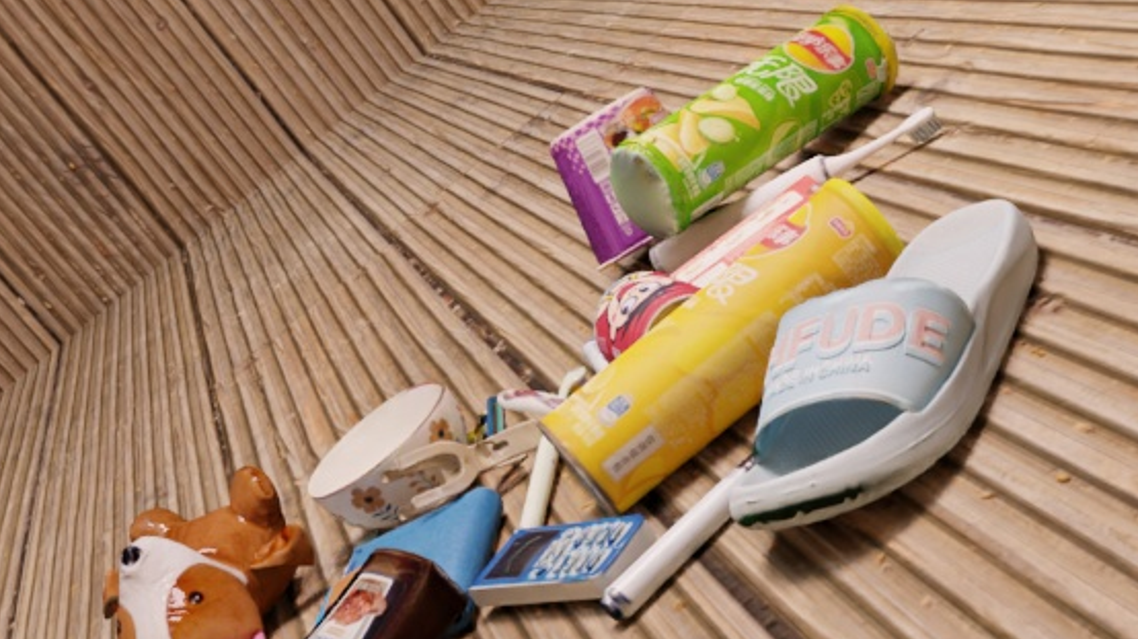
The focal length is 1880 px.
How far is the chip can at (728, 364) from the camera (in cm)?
102.2
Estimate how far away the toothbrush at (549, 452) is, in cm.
114.4
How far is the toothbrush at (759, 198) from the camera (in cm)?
124.2
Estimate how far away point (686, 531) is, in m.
0.922
